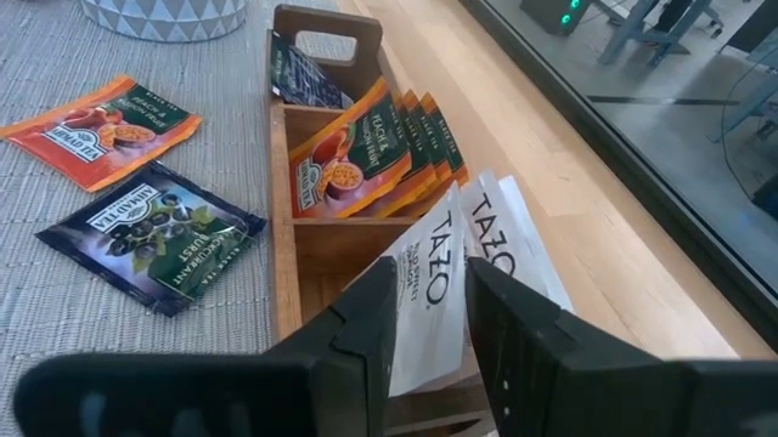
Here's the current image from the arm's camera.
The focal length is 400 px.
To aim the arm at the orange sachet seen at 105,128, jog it 17.1 cm to the left and 2.5 cm up.
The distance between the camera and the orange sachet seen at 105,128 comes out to 22.1 cm.
